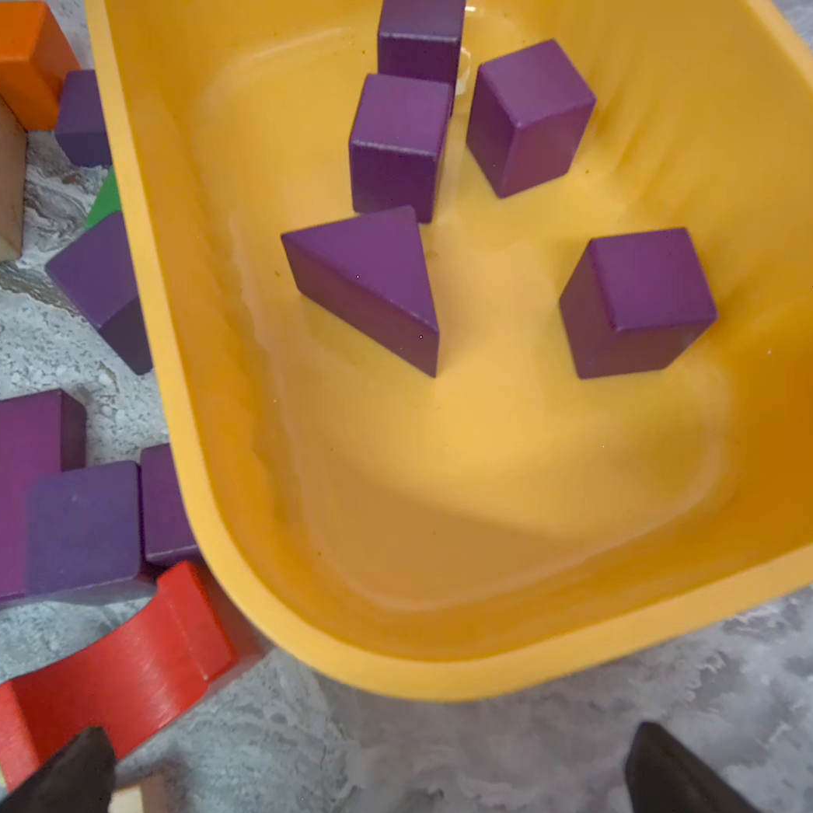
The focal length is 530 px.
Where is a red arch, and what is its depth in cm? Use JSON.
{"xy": [114, 685], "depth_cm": 14.0}
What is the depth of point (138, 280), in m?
0.11
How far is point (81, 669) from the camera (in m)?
0.14
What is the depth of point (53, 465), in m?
0.16
